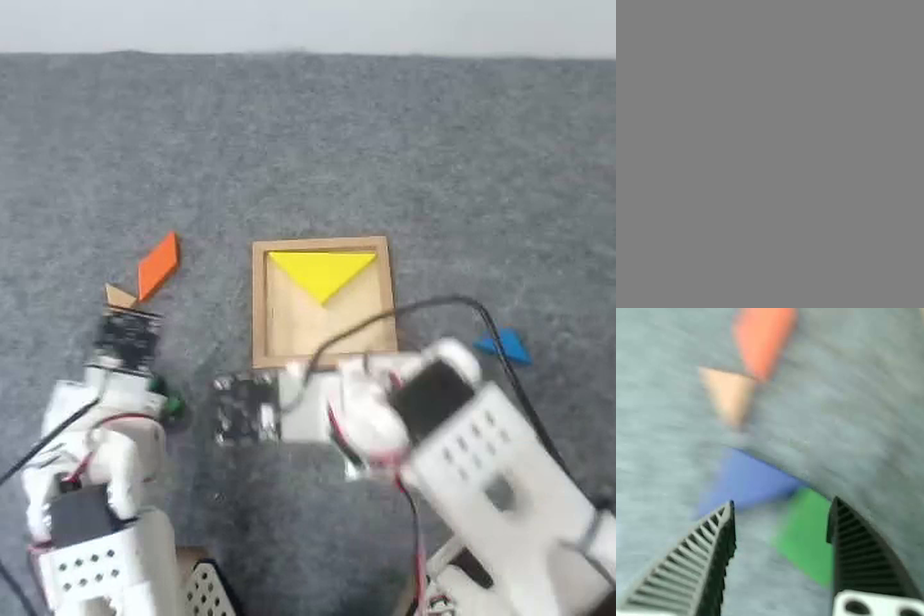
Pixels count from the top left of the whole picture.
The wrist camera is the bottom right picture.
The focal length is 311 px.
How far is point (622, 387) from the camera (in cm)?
21.3
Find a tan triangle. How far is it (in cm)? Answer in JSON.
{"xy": [727, 390], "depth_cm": 17.8}
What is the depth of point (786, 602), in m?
0.154
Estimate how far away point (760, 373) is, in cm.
18.0
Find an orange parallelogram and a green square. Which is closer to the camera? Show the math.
Orange parallelogram: at (764, 328), depth ~ 17.9 cm
Green square: at (807, 536), depth ~ 14.7 cm
Compare the depths: 14.7 < 17.9
Closer: green square
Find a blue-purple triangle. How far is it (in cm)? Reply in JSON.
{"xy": [748, 485], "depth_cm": 16.3}
